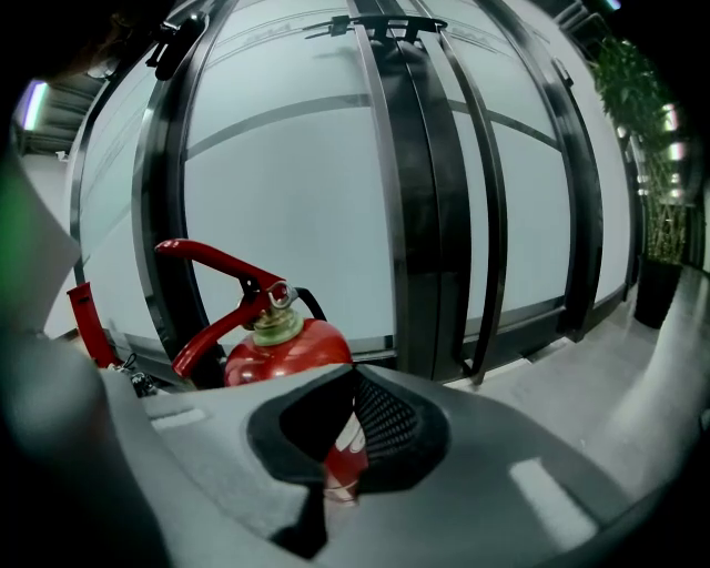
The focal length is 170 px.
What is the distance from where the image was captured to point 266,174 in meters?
0.34

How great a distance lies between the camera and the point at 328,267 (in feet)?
1.29

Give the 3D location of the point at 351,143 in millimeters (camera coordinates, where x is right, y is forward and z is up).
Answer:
(-14, 328, 326)

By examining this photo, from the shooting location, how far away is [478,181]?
34.6 cm

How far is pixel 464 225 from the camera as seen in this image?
374 mm

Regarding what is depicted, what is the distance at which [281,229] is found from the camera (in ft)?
1.21

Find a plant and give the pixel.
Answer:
[645,122]

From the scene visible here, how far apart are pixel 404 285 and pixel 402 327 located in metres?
0.09

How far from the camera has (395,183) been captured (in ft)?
0.92

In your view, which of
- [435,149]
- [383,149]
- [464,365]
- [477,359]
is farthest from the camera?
[464,365]

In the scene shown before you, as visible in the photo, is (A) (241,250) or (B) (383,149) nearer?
(B) (383,149)

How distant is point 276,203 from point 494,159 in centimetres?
50.9

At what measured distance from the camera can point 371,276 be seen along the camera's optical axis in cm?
40.0

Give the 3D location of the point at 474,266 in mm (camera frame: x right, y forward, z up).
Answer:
(317, 399, 41)

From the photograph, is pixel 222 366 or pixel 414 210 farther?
pixel 222 366

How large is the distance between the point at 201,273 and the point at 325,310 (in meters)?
0.39

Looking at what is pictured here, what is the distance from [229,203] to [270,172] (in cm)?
13.7

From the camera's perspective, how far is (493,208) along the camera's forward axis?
11.65 inches
